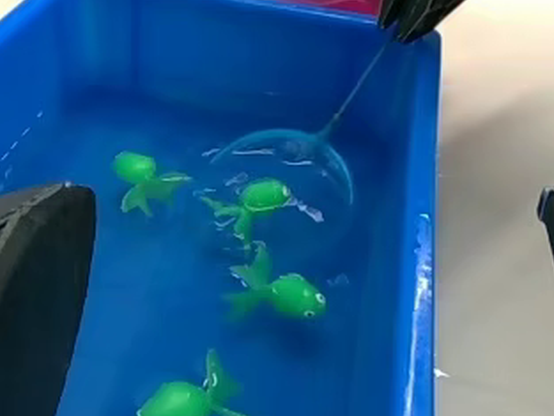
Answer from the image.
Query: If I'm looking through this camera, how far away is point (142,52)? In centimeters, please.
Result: 34.9 cm.
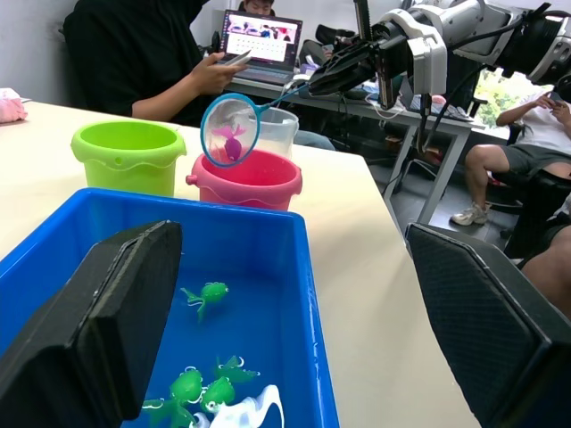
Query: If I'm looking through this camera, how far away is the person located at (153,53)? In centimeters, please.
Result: 91.0 cm.
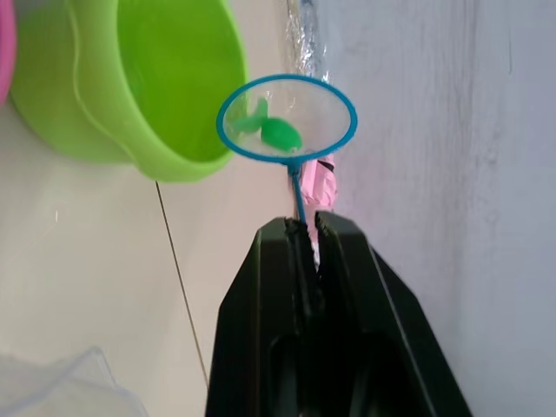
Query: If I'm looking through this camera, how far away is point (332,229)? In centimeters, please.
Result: 7.7 cm.
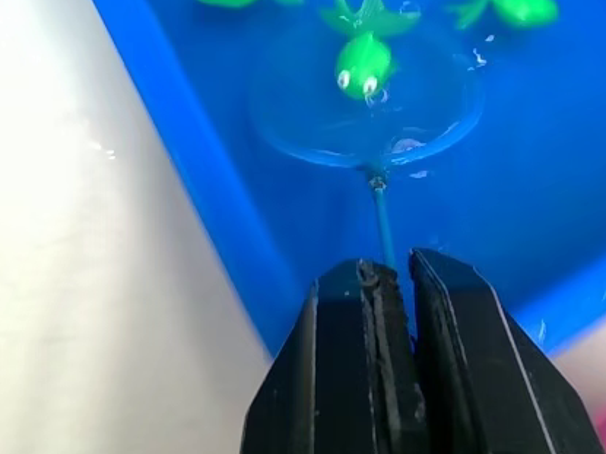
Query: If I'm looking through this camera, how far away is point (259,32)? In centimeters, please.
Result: 17.8 cm.
